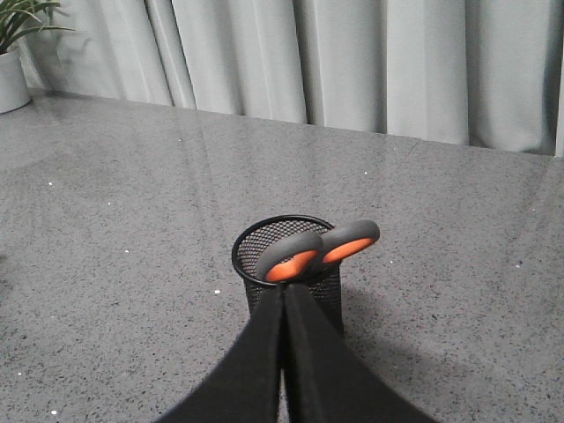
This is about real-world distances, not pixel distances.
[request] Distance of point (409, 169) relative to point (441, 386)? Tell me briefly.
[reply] roughly 0.350 m
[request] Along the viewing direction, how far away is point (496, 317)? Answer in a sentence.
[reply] It's about 0.381 m away.
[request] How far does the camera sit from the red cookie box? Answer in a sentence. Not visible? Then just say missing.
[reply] missing
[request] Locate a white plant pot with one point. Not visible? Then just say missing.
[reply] (11, 78)
